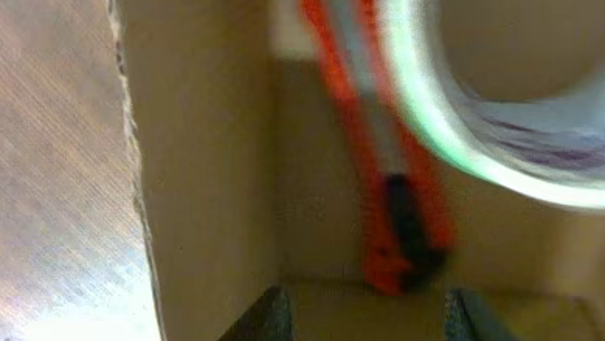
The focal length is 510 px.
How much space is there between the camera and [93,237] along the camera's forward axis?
8.98 inches

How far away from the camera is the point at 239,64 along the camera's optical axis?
0.498ft

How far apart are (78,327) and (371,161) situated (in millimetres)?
164

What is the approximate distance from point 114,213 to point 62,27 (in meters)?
0.08

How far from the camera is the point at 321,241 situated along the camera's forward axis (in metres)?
0.21

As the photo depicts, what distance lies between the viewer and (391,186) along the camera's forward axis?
0.617ft

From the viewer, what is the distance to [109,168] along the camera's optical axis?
0.687 feet

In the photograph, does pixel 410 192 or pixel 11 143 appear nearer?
pixel 410 192

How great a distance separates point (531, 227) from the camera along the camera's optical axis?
0.19m

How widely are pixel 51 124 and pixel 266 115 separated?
8.7 cm

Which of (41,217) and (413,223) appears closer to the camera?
(413,223)

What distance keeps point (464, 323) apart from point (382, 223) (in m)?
0.12

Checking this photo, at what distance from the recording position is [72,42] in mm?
186

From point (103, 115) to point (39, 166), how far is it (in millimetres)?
38

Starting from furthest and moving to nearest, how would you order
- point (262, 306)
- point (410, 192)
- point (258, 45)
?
point (410, 192) → point (258, 45) → point (262, 306)

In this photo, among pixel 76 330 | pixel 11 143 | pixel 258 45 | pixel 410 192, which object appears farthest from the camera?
pixel 76 330

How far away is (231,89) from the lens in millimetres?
148

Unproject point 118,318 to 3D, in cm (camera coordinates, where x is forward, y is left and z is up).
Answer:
(24.9, 8.2, -6.7)

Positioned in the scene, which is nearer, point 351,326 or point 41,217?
point 351,326

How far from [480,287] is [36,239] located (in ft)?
0.62

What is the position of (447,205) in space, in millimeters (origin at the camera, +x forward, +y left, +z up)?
(192, -56, -14)

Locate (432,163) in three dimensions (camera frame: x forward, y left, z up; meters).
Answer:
(0.184, -0.048, 0.003)

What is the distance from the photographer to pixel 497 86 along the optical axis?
16.6cm
